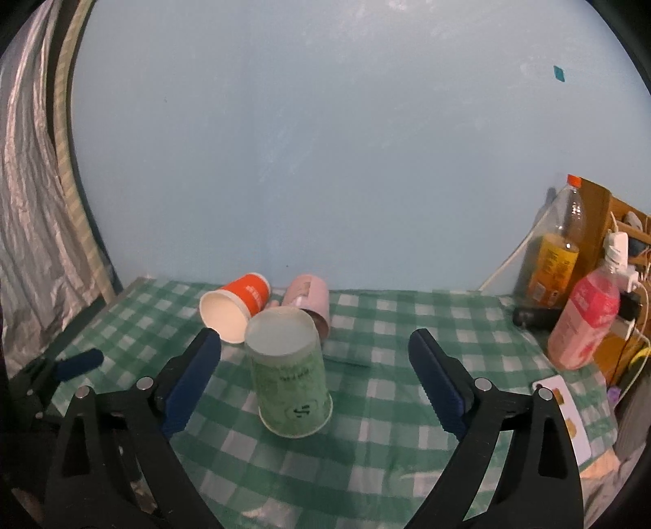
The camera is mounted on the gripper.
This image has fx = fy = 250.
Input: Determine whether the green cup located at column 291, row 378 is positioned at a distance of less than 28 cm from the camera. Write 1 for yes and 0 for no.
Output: 1
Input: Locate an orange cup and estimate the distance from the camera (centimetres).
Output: column 239, row 305, 32.7 cm
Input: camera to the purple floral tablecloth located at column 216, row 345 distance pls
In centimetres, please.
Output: The camera can't see the purple floral tablecloth from here.
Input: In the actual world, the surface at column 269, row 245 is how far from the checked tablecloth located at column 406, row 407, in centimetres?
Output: Just about 34.3 cm.
